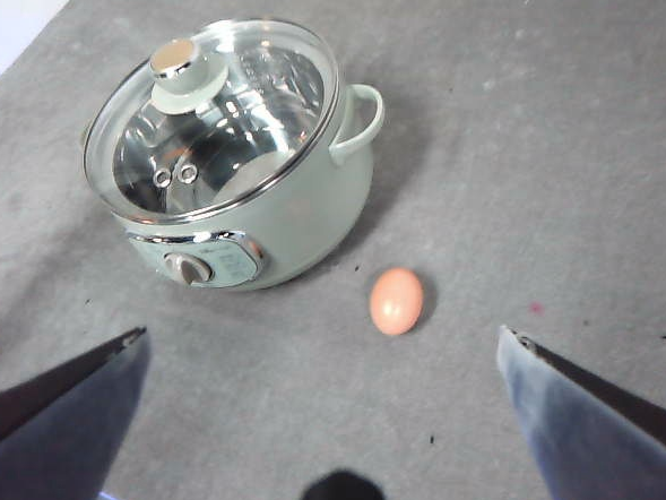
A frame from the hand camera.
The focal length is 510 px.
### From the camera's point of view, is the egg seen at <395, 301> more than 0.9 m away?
No

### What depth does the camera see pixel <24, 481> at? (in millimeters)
Around 82 mm

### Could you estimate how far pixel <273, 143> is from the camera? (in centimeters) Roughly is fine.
Around 53 cm

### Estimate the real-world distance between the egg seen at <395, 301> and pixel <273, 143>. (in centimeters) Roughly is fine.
Around 23 cm

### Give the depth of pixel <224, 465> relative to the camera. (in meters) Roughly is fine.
Around 0.42 m

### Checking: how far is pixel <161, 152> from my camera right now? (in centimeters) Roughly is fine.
Around 48 cm

